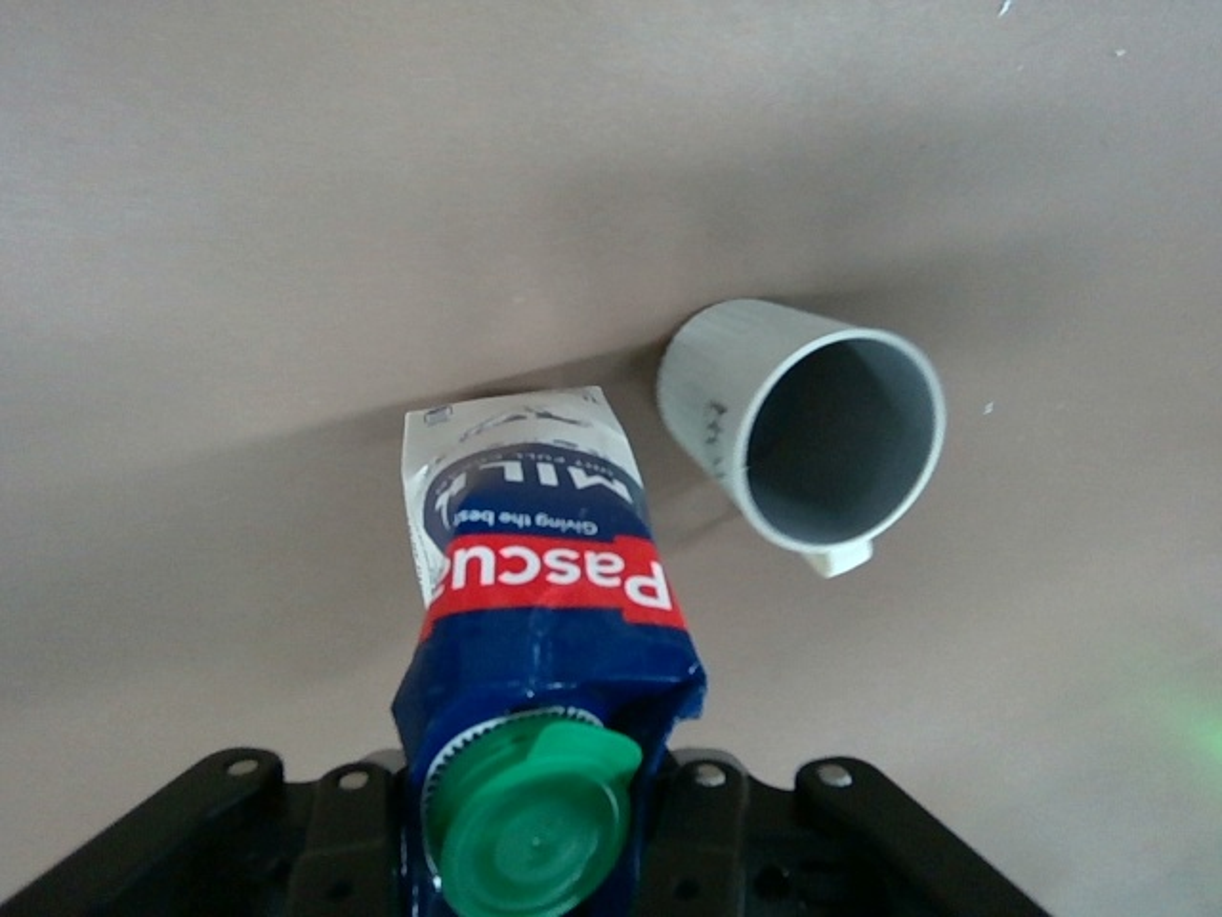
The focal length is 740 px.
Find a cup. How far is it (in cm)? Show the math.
Position in the image: (846, 438)
Endpoints: (688, 322), (913, 500)
Size in pixels = sqrt((913 - 688)^2 + (500 - 322)^2) = 287 px
Actual size: about 11.8 cm
Depth = focal length * actual size / size in pixels = 740 * 11.8 / 287 = 30.4 cm
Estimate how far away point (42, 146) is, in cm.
25.2
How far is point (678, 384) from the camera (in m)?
0.311
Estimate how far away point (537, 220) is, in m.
0.300
